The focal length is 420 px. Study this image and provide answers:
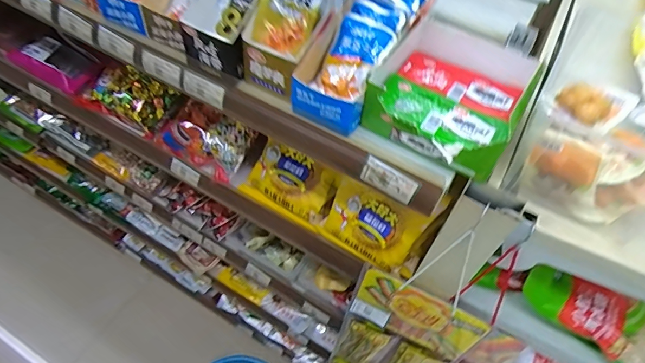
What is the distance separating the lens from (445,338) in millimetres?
625

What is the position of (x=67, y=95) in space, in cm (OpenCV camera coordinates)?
(-44.3, -14.9, 73.8)

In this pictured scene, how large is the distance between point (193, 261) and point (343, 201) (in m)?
0.645

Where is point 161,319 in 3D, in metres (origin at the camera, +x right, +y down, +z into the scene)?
(-0.666, 0.572, 1.754)

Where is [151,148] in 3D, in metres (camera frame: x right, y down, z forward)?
(-0.292, -0.056, 0.726)

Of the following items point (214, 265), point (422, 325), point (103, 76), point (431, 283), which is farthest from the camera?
point (214, 265)

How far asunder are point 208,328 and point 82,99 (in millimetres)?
1328

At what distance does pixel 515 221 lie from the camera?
0.421 m

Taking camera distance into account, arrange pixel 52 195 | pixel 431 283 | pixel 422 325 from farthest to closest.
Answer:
1. pixel 52 195
2. pixel 422 325
3. pixel 431 283

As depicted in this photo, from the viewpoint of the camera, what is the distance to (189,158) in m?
0.685

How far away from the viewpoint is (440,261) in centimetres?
50.7

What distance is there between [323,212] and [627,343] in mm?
421

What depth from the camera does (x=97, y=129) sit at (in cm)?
77.6

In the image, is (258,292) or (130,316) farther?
(130,316)

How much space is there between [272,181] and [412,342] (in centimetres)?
34.0

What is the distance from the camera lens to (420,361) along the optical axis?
0.708m

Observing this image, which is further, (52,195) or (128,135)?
(52,195)

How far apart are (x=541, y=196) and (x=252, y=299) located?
32.40 inches

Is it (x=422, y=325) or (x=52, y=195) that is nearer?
(x=422, y=325)

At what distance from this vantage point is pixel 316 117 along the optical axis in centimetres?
46.1

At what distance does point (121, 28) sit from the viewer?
1.715 ft

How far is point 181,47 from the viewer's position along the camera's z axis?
512 millimetres

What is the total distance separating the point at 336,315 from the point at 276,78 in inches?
19.27
